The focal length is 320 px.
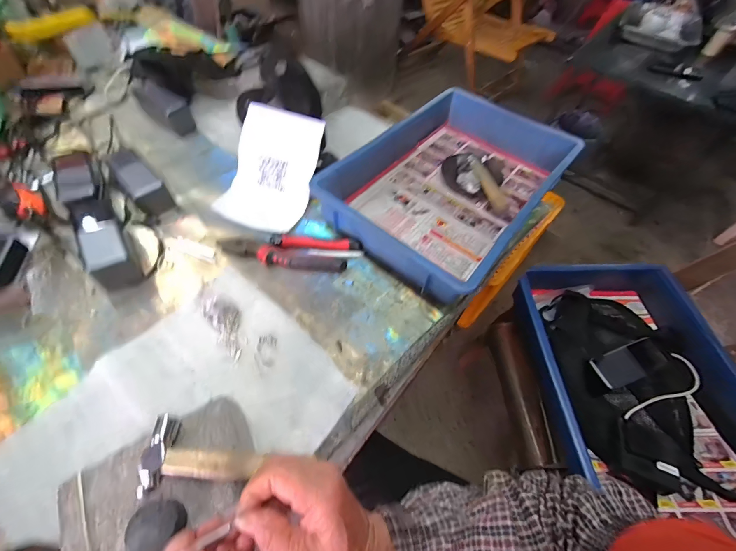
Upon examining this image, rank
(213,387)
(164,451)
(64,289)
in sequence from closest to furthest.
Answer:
1. (164,451)
2. (213,387)
3. (64,289)

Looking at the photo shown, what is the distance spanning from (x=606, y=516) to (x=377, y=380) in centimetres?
24.2

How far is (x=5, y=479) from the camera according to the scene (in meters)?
0.330

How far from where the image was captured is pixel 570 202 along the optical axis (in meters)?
1.652

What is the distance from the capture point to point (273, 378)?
16.03 inches

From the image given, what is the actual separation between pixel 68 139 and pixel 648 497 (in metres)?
1.132

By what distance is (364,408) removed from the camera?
37.9 cm

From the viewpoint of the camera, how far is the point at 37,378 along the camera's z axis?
1.263 feet

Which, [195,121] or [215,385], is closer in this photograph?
[215,385]

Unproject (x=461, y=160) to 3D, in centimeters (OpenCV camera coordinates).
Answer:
(18.2, -22.4, 63.1)

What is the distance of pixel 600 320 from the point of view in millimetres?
604

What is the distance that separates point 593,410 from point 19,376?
0.785m

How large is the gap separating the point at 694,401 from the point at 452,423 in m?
0.537

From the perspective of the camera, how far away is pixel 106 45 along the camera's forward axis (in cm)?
81.9

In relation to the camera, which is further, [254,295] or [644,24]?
[644,24]

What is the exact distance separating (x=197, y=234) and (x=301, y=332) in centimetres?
25.0

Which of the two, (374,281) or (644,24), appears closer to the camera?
(374,281)

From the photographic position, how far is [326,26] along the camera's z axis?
144.1cm

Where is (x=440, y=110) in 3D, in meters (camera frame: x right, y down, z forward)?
(0.156, -0.358, 0.699)

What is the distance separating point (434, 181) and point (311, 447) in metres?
0.499

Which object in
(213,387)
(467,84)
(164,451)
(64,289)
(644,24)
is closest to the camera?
(164,451)

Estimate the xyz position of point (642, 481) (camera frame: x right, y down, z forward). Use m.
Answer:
(0.375, 0.282, 0.442)

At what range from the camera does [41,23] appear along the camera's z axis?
735mm
